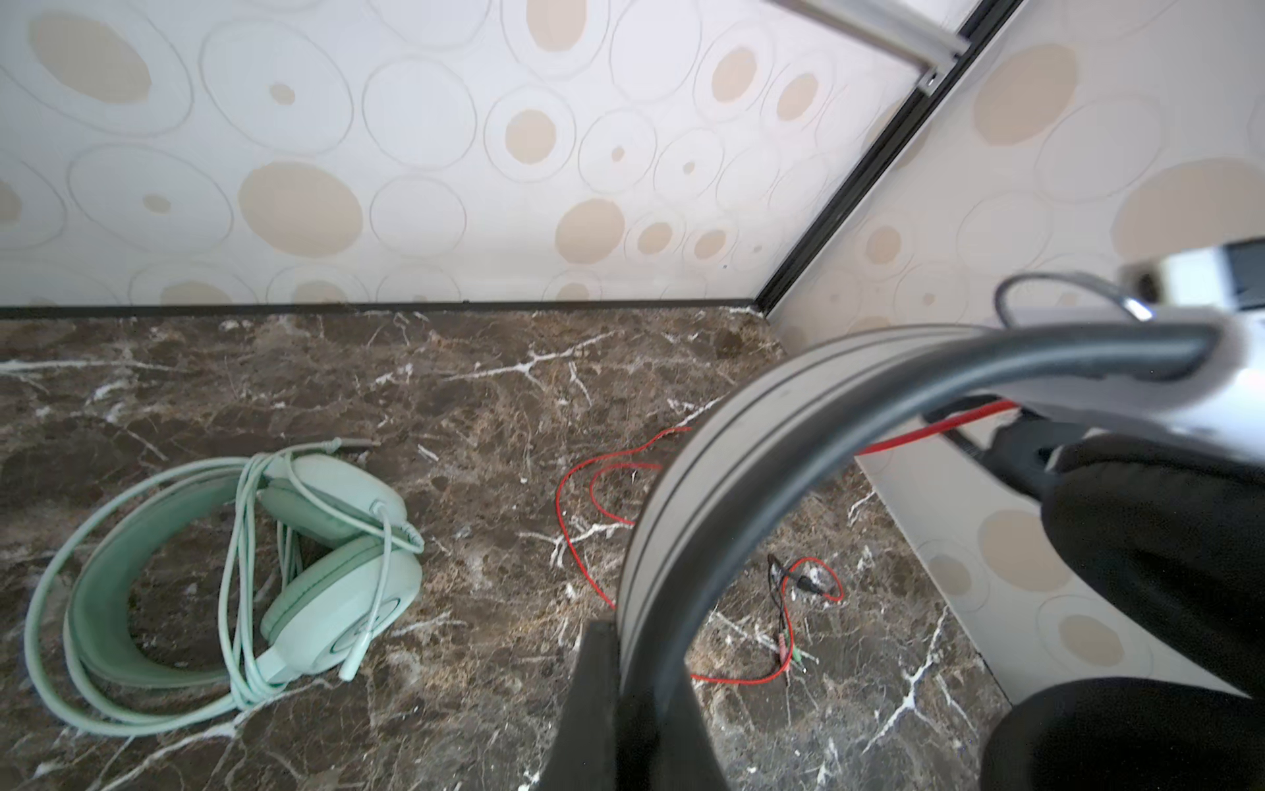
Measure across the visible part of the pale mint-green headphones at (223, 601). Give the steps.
Actual span ≈ 17.9 cm
Opposite edges: (185, 464), (253, 705)
Span in the image = √((253 - 185)² + (705 - 464)²) = 250 px
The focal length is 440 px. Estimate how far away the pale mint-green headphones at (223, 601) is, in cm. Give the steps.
Distance = focal length × actual span / span in the image = 440 × 17.9 / 250 = 31.5 cm
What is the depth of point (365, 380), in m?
0.489
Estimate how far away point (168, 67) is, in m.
0.343
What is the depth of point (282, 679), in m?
0.300
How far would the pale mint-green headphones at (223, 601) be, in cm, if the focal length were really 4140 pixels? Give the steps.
Distance = focal length × actual span / span in the image = 4140 × 17.9 / 250 = 296.4 cm
